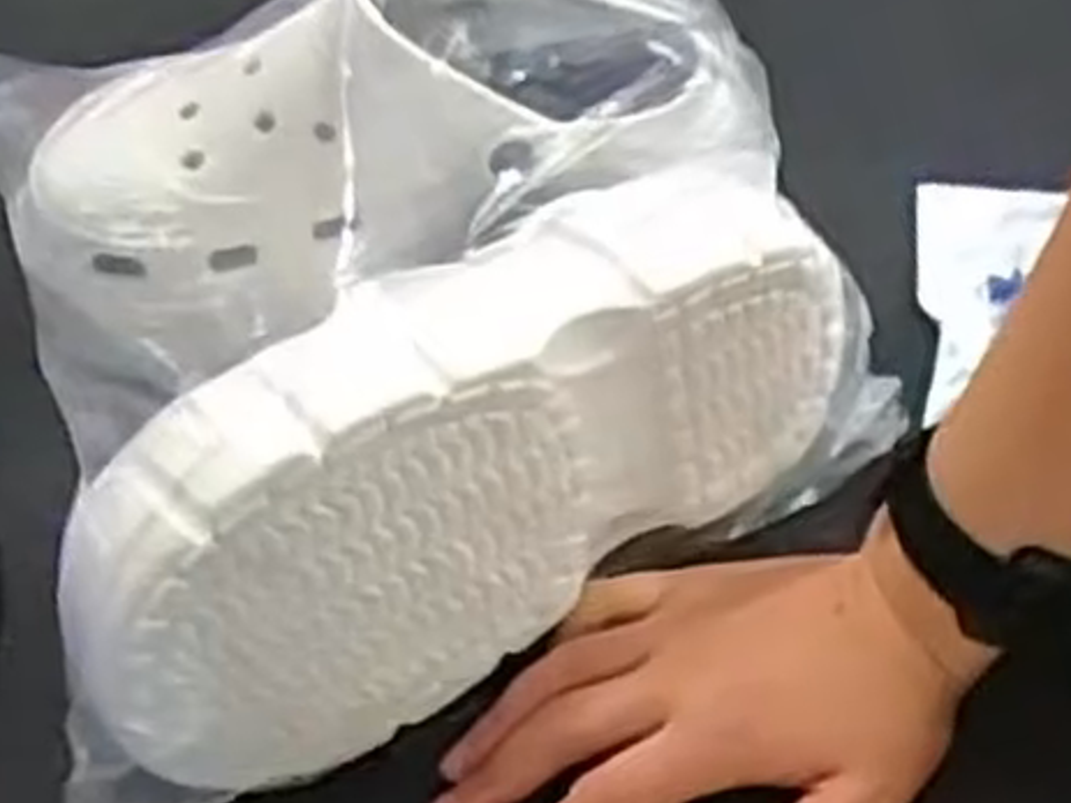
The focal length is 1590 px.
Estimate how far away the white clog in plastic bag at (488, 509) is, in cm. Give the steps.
Edges: (74, 701), (823, 243)
Actual span: about 26.5 cm
Apparent span = sqrt((823 - 74)^2 + (701 - 243)^2) = 878 px
Distance = focal length * actual span / apparent span = 1590 * 26.5 / 878 = 48.0 cm
